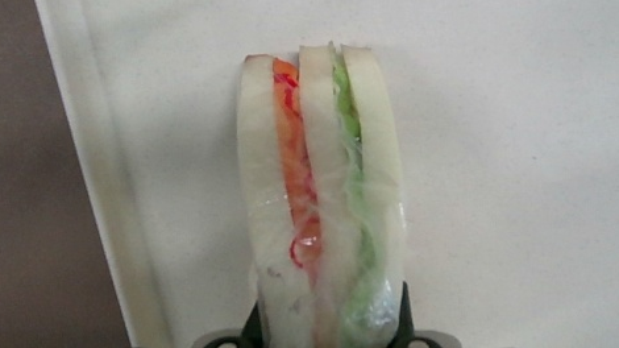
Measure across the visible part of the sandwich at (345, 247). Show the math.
Real size: about 4.3 cm
Edges: (253, 255), (402, 243)
Size in the image = sqrt((402 - 253)^2 + (255 - 243)^2) = 149 px
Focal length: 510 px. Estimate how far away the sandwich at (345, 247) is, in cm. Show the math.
Depth = focal length * real size / size in the image = 510 * 4.3 / 149 = 14.7 cm
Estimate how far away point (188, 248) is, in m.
0.208
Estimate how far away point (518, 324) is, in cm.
22.9
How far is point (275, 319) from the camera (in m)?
0.138
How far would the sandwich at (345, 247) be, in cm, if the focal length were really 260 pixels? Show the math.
Depth = focal length * real size / size in the image = 260 * 4.3 / 149 = 7.5 cm
